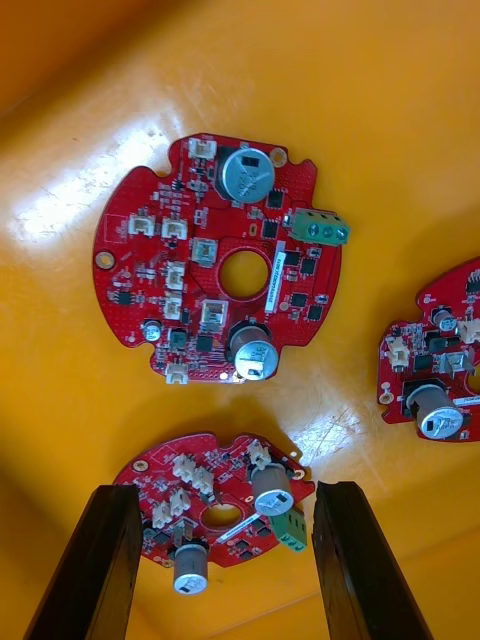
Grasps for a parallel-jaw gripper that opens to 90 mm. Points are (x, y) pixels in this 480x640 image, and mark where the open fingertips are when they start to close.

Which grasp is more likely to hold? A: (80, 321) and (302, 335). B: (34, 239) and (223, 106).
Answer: A

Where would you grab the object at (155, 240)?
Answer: [[228, 397], [319, 186]]

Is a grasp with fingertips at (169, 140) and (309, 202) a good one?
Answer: Yes

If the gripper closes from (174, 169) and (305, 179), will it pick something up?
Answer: Yes

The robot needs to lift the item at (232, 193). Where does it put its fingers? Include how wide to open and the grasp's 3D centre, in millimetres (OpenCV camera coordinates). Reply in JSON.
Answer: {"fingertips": [[235, 233], [248, 115]], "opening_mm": 38, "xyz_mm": [4, -44, 130]}

